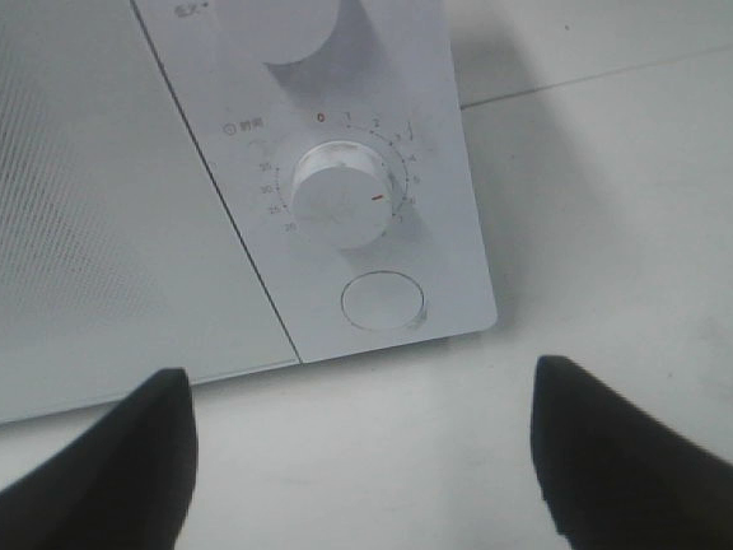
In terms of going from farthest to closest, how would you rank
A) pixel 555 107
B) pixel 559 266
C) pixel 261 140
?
pixel 555 107 > pixel 559 266 > pixel 261 140

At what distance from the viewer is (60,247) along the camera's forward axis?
0.254 meters

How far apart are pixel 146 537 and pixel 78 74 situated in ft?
0.526

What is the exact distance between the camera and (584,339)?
0.291 m

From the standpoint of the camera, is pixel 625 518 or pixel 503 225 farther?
pixel 503 225

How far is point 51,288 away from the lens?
26.7 cm

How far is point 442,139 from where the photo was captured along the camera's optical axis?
0.732 ft

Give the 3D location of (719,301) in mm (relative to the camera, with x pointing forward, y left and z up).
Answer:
(291, -157, -11)

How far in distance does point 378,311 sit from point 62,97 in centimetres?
14.6

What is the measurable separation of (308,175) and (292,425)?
0.128m

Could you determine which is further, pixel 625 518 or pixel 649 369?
pixel 649 369

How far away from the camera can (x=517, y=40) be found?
561mm

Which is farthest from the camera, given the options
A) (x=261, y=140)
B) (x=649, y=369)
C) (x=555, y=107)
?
(x=555, y=107)

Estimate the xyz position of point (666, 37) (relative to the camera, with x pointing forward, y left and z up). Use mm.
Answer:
(505, -237, 188)

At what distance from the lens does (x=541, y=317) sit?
306 millimetres

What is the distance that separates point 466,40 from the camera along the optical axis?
58.4 centimetres

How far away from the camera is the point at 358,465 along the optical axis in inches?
10.55

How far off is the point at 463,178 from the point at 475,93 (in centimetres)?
29.1

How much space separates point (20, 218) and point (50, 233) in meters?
0.012

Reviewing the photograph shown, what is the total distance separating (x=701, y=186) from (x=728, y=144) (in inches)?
1.87

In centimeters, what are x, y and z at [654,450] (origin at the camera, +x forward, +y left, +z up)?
(9.2, -4.0, -2.4)

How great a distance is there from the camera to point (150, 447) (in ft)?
0.352
